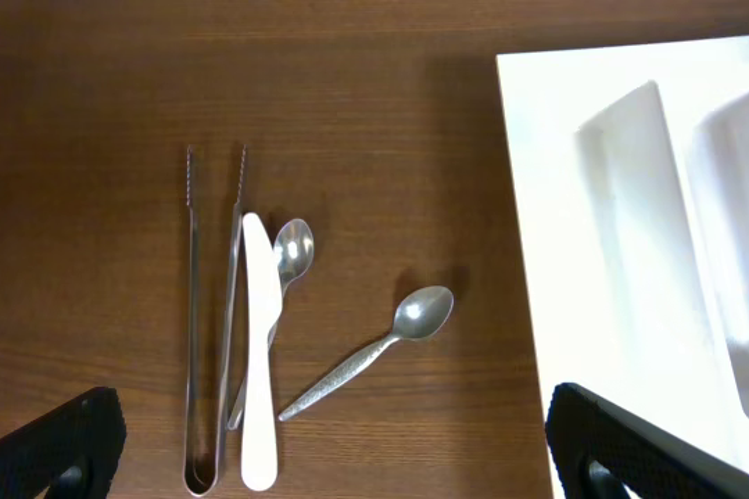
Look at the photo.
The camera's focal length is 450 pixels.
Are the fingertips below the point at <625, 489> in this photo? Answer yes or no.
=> no
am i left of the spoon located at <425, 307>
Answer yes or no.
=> yes
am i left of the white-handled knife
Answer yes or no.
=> no
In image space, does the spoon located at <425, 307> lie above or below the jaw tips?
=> above
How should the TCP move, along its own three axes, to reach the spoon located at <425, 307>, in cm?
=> 5.4 to the right / 8.1 down / 16.4 forward
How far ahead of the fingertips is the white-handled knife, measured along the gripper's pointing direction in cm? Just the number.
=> 18.9
